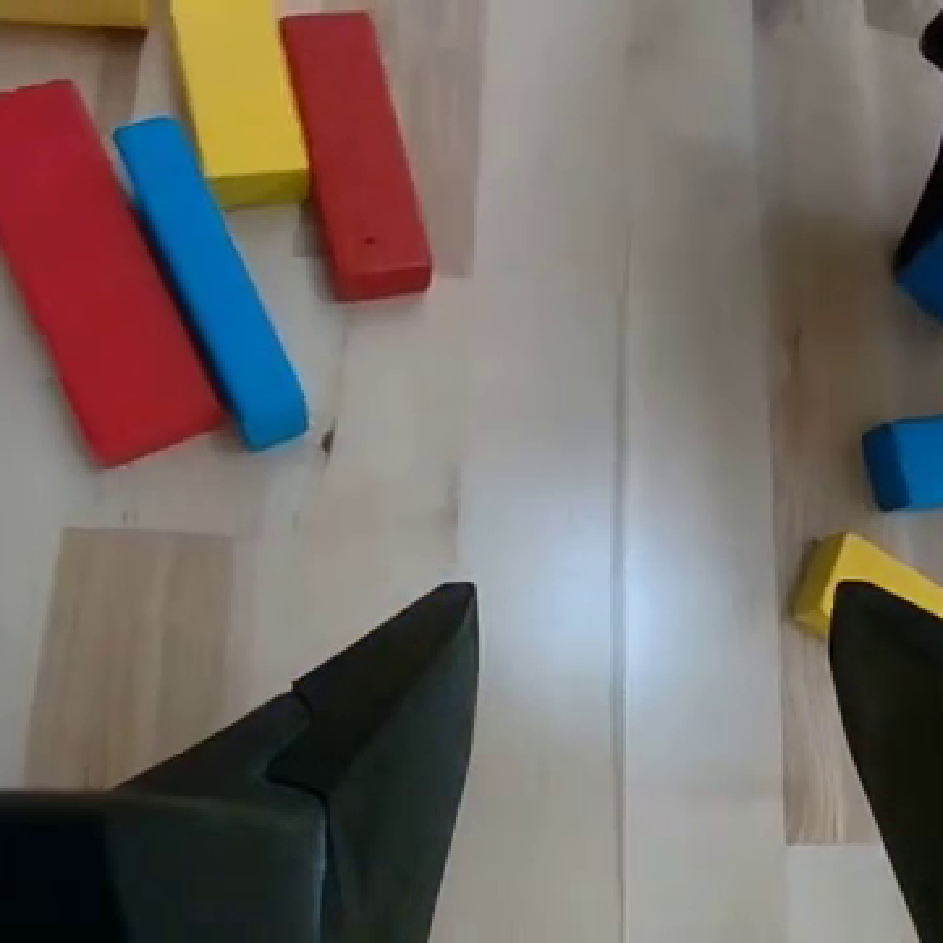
When listing objects in order starting from the image's right edge, does the small solid red rectangular block near (365, 197) come after or before the gripper? after
If each half of the frame held a separate inventory, which half's inventory, right or left, would be missing the blue block near (179, 210)? right
If columns are counted from the image's left edge, is the blue block near (179, 210)'s column number minus the small solid red rectangular block near (365, 197)'s negative or positive? negative
